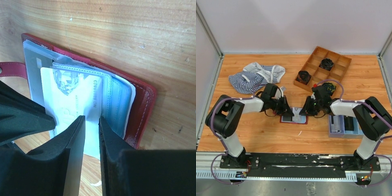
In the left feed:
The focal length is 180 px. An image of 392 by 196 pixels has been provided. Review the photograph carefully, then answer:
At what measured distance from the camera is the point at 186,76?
0.316ft

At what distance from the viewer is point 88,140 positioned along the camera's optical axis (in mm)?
169

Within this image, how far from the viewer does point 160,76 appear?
0.350 ft

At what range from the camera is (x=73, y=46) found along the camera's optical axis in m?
0.15

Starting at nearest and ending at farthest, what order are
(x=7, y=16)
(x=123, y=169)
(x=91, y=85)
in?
(x=123, y=169) < (x=91, y=85) < (x=7, y=16)

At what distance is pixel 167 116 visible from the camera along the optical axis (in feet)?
0.38

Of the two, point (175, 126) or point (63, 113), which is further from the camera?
point (63, 113)

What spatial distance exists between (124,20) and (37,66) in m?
0.11

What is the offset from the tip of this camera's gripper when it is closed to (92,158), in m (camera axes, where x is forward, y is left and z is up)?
(0.052, 0.001, -0.051)

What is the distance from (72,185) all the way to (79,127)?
0.04 m

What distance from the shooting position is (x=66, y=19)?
0.14 meters

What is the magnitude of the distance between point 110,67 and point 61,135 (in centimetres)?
6.1

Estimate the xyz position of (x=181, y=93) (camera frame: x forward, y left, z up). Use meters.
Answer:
(0.102, -0.049, 0.003)

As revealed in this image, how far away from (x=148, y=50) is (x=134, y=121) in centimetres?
5.4

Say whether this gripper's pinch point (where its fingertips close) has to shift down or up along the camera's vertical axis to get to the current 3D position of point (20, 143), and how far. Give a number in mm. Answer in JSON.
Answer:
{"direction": "down", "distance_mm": 82}

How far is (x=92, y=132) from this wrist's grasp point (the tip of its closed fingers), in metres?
0.02

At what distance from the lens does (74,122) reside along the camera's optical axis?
12.4cm

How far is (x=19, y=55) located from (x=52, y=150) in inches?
7.10

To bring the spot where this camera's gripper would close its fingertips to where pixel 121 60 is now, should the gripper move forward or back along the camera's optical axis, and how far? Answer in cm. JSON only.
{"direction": "back", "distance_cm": 2.9}

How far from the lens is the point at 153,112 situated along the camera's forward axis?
12.0cm

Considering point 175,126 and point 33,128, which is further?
point 33,128

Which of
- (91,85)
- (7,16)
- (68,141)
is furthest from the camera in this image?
(7,16)

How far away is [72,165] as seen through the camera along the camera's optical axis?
0.08 metres

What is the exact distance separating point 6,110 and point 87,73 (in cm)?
7.8

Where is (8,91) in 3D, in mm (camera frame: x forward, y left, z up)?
(157, 80, 6)

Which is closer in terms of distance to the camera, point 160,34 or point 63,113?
point 160,34

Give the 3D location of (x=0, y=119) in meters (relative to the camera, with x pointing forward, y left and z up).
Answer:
(0.153, 0.085, -0.019)
